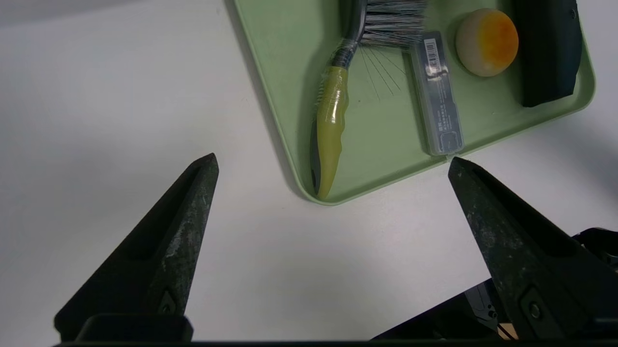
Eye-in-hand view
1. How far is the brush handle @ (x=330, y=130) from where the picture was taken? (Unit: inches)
About 10.7 inches.
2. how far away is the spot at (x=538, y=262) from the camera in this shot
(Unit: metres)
The spot at (x=538, y=262) sits about 0.076 metres away.
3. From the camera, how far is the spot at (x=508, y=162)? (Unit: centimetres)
It's 34.9 centimetres away.
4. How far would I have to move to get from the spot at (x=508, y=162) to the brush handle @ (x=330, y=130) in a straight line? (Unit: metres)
My estimate is 0.222 metres.
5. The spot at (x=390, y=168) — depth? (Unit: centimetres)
About 31.3 centimetres from the camera.
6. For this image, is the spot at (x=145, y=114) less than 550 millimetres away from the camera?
yep
